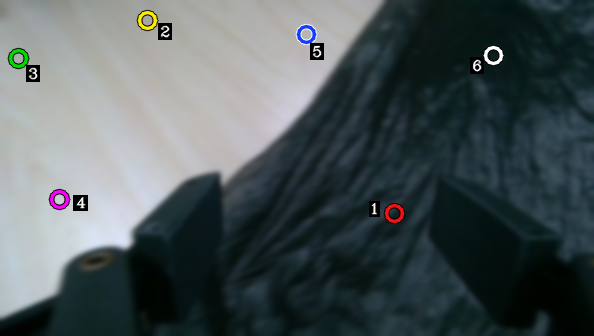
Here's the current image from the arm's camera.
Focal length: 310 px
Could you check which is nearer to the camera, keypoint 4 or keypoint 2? keypoint 4
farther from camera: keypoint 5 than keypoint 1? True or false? true
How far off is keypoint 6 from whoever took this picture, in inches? 8.7 inches
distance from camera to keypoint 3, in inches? 8.4 inches
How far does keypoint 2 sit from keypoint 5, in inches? 5.0 inches
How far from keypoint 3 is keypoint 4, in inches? 5.2 inches
